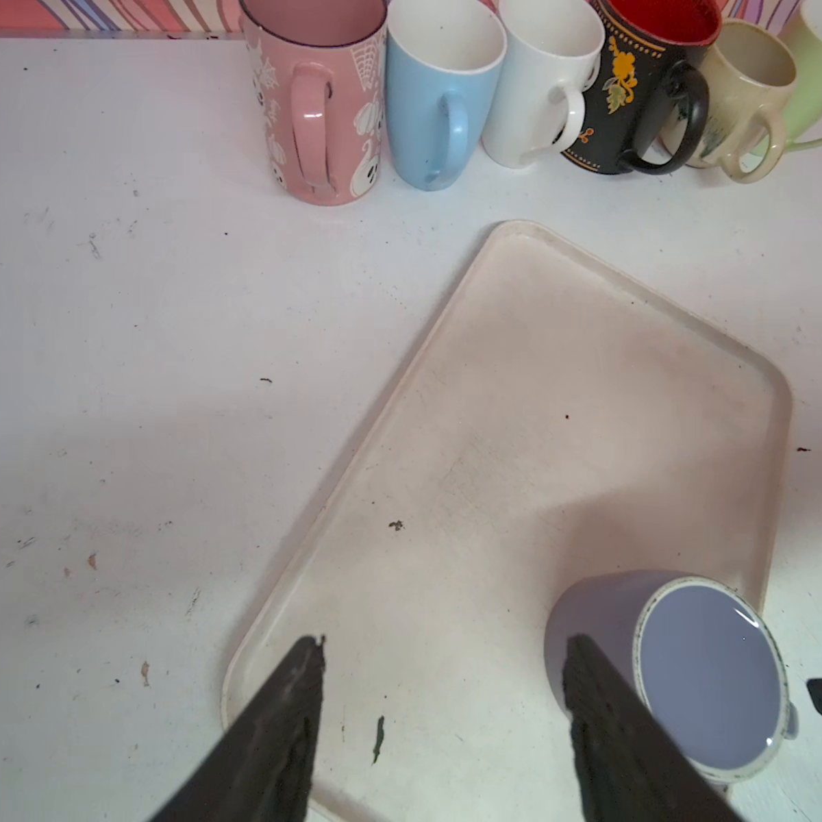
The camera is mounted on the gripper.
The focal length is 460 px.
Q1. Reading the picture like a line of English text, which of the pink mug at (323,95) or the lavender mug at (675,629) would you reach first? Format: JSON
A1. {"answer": "the pink mug"}

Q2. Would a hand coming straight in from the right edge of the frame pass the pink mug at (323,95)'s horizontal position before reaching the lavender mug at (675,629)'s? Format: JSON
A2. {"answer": "no"}

